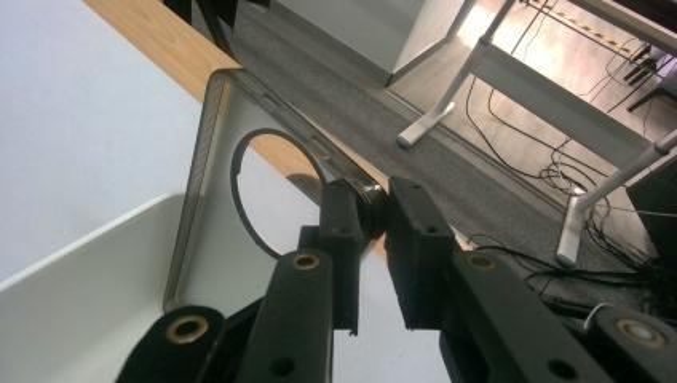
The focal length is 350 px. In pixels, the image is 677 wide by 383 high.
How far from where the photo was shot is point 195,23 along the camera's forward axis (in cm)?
150.3

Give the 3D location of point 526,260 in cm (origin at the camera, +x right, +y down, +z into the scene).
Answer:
(67.8, 25.2, 124.4)

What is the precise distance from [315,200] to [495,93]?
195.5 centimetres

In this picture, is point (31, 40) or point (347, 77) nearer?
point (31, 40)

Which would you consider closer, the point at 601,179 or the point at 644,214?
the point at 644,214

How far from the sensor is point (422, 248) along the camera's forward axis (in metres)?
0.075

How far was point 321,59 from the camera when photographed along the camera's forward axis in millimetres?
1656

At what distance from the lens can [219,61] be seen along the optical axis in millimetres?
421

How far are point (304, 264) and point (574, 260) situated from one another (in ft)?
4.903

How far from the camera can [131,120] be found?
0.300m

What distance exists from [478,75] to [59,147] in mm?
1534

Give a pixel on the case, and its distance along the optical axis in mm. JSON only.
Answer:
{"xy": [209, 160], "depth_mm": 154}

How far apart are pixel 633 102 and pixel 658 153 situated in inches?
63.52

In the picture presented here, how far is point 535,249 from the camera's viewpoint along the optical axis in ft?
4.246

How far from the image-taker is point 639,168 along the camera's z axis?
50.71 inches

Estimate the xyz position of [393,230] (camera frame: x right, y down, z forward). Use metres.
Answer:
(0.015, 0.011, 0.095)

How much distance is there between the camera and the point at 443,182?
53.91 inches

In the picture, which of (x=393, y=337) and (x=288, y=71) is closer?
(x=393, y=337)
